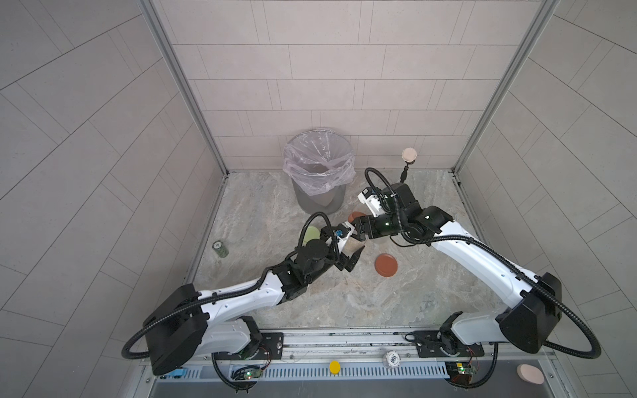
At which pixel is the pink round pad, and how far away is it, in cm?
(523, 370), 68.1 cm
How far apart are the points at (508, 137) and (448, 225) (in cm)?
64.5
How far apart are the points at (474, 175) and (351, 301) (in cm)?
80.8
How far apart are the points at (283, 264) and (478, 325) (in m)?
0.477
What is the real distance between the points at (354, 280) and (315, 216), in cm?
42.6
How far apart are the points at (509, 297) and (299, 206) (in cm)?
79.9
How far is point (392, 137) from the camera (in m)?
1.125
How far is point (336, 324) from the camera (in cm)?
78.7
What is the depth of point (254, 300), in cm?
50.6
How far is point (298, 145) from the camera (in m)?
0.973
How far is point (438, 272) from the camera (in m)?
0.895
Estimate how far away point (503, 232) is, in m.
0.947
